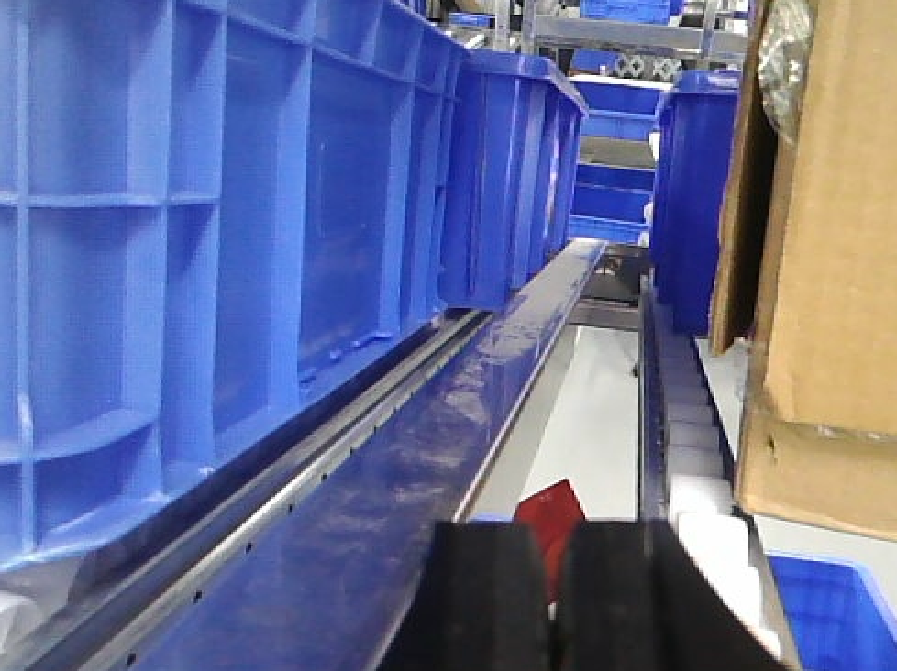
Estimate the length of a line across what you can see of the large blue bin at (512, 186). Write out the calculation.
Real size ≈ 17.7 cm
Edge pixels: (501, 305), (526, 55)
Size in pixels = √((526 − 501)² + (305 − 55)²) = 251 px
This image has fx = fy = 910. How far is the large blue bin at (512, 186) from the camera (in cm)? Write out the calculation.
Depth = focal length × real size / size in pixels = 910 × 17.7 / 251 = 64.2 cm
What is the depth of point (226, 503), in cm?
28.8
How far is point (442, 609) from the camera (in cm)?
9.1
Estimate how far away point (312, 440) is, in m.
0.375
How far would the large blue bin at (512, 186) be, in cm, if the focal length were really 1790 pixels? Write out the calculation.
Depth = focal length × real size / size in pixels = 1790 × 17.7 / 251 = 126.2 cm
